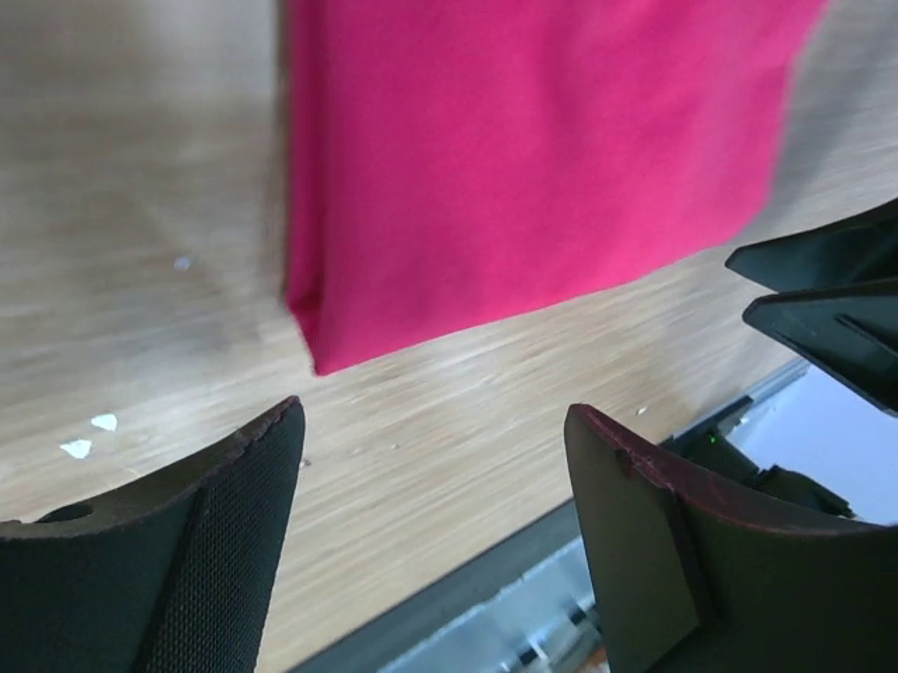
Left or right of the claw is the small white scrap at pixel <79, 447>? Left.
